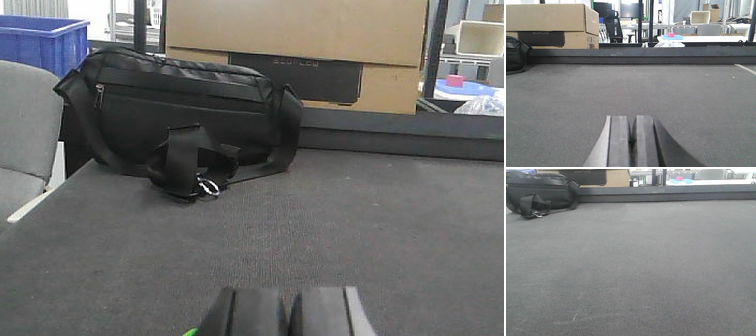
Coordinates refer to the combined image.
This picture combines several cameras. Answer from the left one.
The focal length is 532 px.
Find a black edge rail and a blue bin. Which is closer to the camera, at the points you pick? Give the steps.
Black edge rail: at (463, 135), depth: about 94.4 cm
Blue bin: at (17, 39), depth: about 136.8 cm
Comparison: 94.4 < 136.8
Answer: black edge rail
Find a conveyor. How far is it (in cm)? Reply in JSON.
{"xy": [432, 259], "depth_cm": 55.2}
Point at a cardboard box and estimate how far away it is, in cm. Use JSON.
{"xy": [291, 24], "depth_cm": 90.6}
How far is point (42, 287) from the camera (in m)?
0.450
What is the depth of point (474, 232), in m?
0.628
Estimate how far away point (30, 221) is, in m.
0.581
